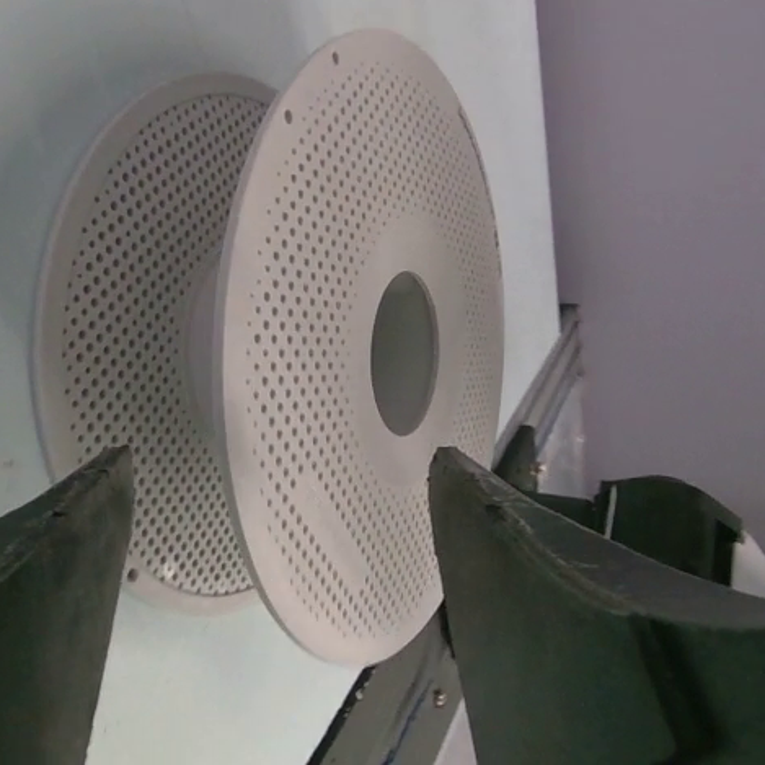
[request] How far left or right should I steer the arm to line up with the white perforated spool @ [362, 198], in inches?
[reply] Close to 0.9 in right.
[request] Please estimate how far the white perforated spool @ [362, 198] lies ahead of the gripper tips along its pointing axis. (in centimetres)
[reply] It's 8.8 cm.
